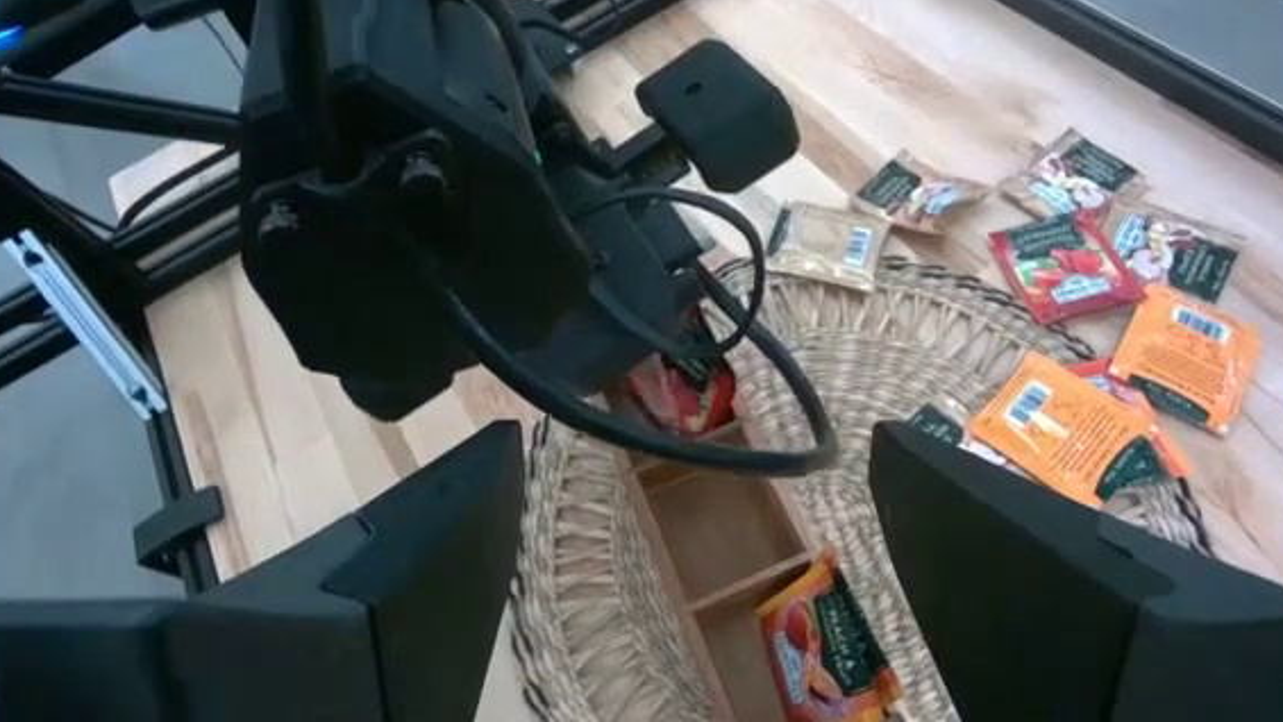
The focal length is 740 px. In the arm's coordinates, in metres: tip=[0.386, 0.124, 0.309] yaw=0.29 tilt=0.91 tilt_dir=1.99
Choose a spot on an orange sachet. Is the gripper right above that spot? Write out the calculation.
Orange sachet: at (1186, 355)
Spot straight below the gripper: (753, 663)
Offset right in the image ~ 0.260 m
Offset up in the image ~ 0.155 m
Image right, in the arm's axes = (cos(yaw), sin(yaw)) = (cos(0.29), sin(0.29)) = (0.958, 0.286)
Image up, in the arm's axes = (-sin(yaw), cos(yaw)) = (-0.286, 0.958)
Move = offset right * image right + offset up * image up = 0.260 * (0.958, 0.286) + 0.155 * (-0.286, 0.958) = (0.205, 0.223) m
New position = tip + move = (0.386, 0.124) + (0.205, 0.223) = (0.591, 0.347) m
Distance to move = sqrt(0.205**2 + 0.223**2) = 0.303 m
Lined up (within 0.02 m)? 0.303 >= 0.02, so no
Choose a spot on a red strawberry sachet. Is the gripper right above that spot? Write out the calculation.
Red strawberry sachet: at (1066, 271)
Spot straight below the gripper: (753, 663)
Offset right in the image ~ 0.214 m
Offset up in the image ~ 0.221 m
Image right, in the arm's axes = (cos(yaw), sin(yaw)) = (cos(0.29), sin(0.29)) = (0.958, 0.286)
Image up, in the arm's axes = (-sin(yaw), cos(yaw)) = (-0.286, 0.958)
Move = offset right * image right + offset up * image up = 0.214 * (0.958, 0.286) + 0.221 * (-0.286, 0.958) = (0.142, 0.273) m
New position = tip + move = (0.386, 0.124) + (0.142, 0.273) = (0.528, 0.397) m
Distance to move = sqrt(0.142**2 + 0.273**2) = 0.308 m
Lined up (within 0.02 m)? 0.308 >= 0.02, so no
